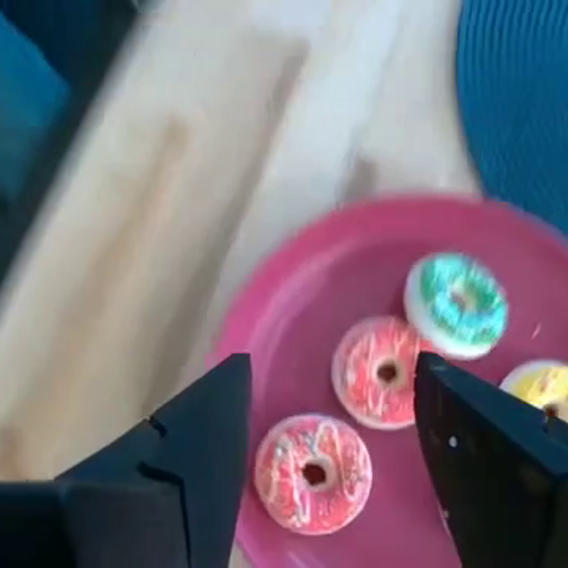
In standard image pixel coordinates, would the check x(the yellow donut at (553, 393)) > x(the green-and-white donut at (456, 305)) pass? yes
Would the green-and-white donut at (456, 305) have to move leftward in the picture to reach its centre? yes
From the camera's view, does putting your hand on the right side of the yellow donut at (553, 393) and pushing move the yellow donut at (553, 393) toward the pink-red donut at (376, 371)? yes
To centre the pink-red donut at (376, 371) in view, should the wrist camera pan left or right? right
